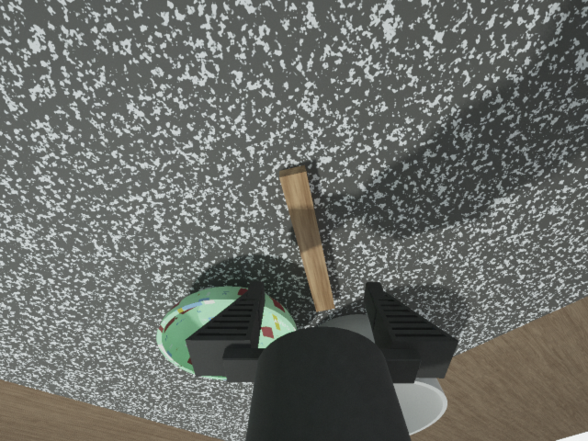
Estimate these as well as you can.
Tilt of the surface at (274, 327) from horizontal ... 33°
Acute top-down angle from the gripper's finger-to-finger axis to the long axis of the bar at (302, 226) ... 78°
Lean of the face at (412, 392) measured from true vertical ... 9°
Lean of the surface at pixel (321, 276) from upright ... 90°
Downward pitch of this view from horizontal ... 56°
